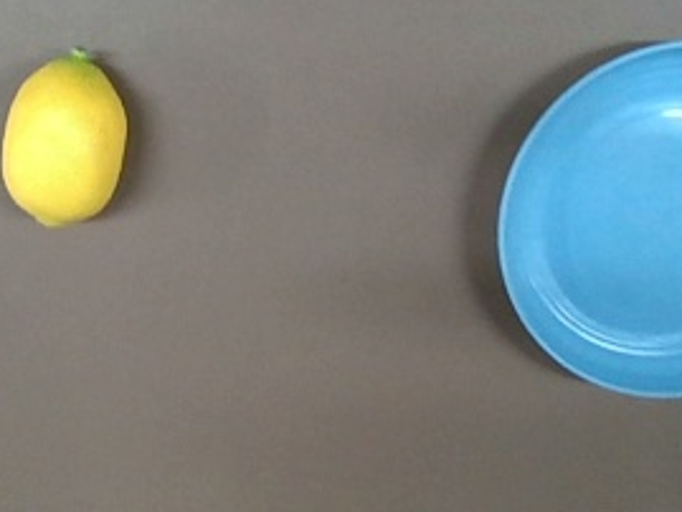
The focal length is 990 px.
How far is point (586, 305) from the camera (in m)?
0.556
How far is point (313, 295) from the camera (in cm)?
56.7
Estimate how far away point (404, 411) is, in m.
0.583
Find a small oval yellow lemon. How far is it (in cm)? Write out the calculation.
Location: (64, 138)
Edge pixels: (64, 57), (64, 224)
Apparent size = 224 − 57 = 167 px
True size ≈ 8.6 cm
Depth = focal length × true size ÷ apparent size = 990 × 8.6 ÷ 167 = 51.0 cm
